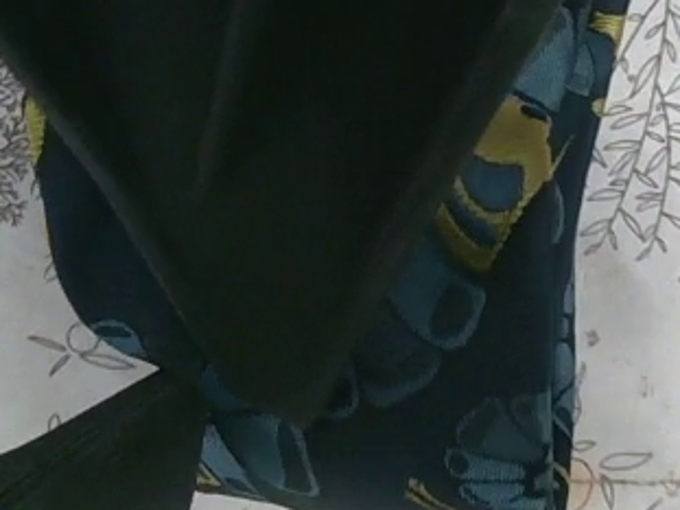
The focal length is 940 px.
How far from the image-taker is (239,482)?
0.14 m

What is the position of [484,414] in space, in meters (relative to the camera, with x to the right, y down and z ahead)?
(0.019, 0.021, 0.120)

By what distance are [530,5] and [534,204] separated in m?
0.04

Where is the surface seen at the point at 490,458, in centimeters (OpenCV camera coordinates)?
(2.0, 2.7, 12.2)

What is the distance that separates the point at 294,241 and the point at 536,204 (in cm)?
2.9

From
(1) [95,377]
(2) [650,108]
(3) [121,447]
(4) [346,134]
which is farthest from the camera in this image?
(1) [95,377]

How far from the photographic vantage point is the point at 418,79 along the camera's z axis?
88 millimetres

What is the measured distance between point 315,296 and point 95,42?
0.118 ft

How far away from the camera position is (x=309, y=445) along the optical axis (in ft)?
0.43

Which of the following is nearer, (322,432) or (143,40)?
(143,40)

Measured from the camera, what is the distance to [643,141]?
0.17 metres

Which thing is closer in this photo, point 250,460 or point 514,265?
point 514,265

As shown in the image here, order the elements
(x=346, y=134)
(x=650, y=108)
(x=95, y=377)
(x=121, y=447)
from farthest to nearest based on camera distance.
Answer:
(x=95, y=377)
(x=650, y=108)
(x=121, y=447)
(x=346, y=134)

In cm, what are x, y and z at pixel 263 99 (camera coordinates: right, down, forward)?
(-0.7, -1.6, 9.7)

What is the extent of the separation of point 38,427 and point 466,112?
0.15m

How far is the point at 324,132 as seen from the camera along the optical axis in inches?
3.82

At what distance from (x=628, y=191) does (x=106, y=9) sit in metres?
0.11

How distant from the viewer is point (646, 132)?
0.572 ft

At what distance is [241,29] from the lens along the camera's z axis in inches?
3.63

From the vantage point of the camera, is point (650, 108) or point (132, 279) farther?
point (650, 108)

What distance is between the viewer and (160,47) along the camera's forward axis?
10.0 cm

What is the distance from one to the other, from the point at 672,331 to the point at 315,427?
86mm

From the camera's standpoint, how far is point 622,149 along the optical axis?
0.18 m
